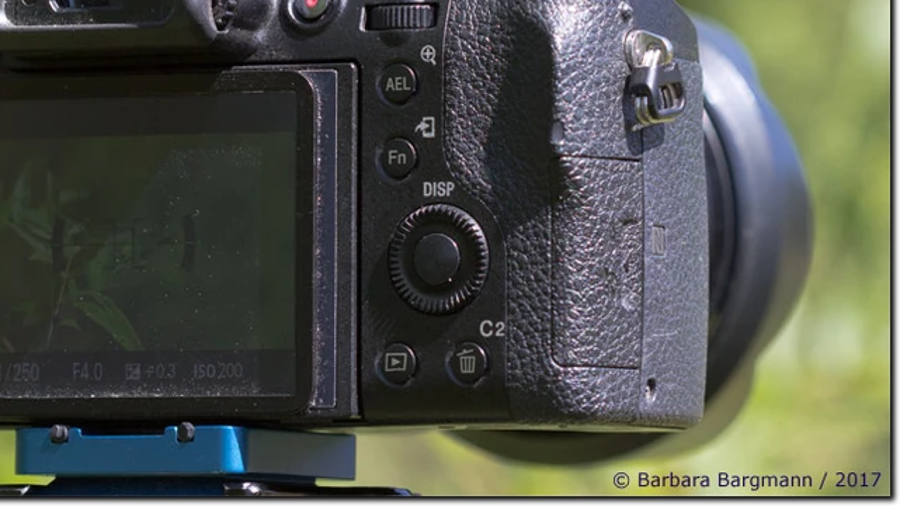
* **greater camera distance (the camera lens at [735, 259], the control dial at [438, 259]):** the camera lens
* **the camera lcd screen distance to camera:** 52 centimetres
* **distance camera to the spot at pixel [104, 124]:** 52 centimetres
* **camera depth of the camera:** 51 centimetres
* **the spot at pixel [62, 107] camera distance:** 53 centimetres
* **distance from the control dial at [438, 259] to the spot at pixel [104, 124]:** 6 centimetres
